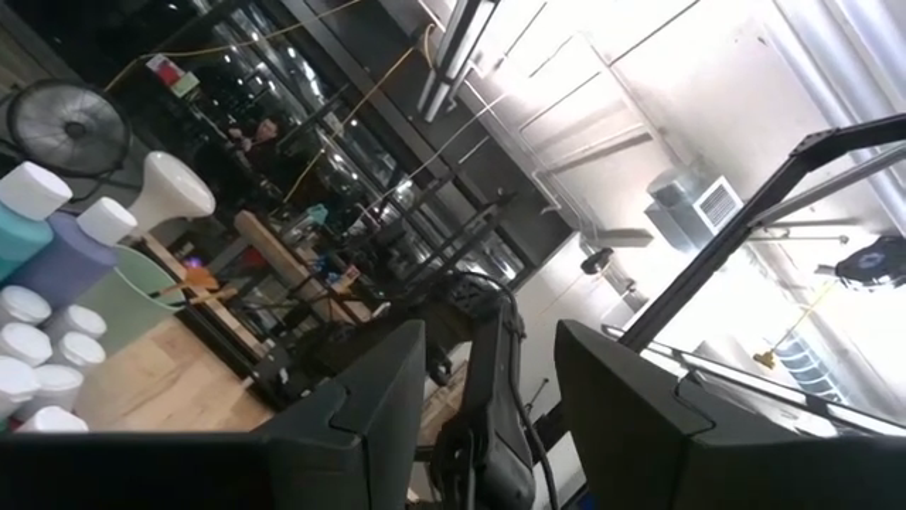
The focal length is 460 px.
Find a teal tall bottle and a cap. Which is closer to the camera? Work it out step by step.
Teal tall bottle: at (36, 191), depth ≈ 25.6 cm
Cap: at (108, 221), depth ≈ 30.6 cm
Compare the depths: 25.6 < 30.6
Closer to the camera: teal tall bottle
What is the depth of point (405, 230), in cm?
449.3
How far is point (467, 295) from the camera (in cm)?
51.3
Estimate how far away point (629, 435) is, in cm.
7.2
